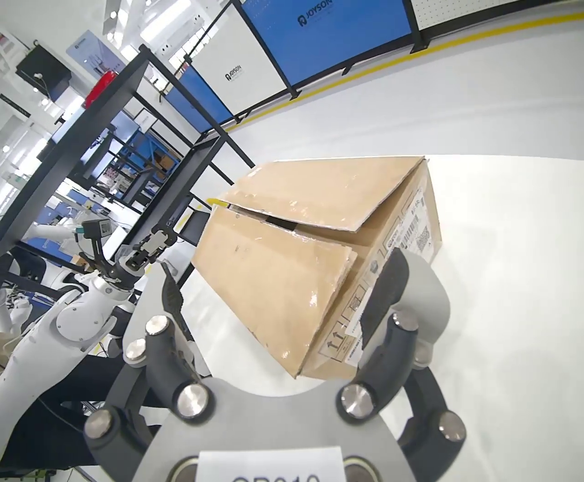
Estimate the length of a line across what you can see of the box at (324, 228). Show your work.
Physical size: about 23.7 cm
Edges: (253, 335), (373, 157)
Size in the image = sqrt((373 - 253)^2 + (335 - 157)^2) = 215 px
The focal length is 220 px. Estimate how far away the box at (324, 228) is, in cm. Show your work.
Depth = focal length * physical size / size in the image = 220 * 23.7 / 215 = 24.3 cm
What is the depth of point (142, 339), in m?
0.080
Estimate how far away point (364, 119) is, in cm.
167.3
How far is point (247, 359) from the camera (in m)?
0.418
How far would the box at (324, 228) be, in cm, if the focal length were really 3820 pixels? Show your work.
Depth = focal length * physical size / size in the image = 3820 * 23.7 / 215 = 421.1 cm
